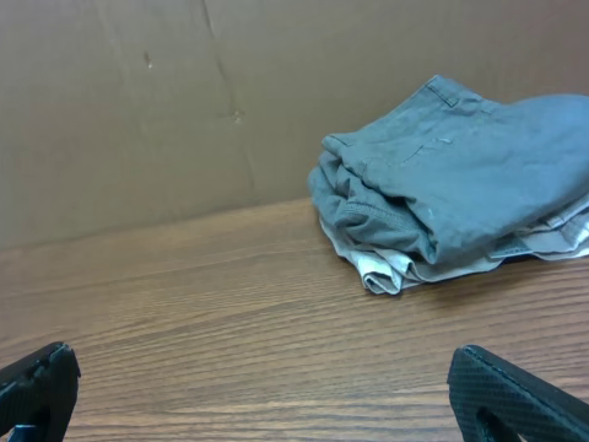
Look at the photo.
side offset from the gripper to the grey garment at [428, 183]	right by 15.4 cm
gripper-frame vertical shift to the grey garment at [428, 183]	down by 5.3 cm
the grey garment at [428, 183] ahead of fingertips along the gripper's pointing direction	28.4 cm
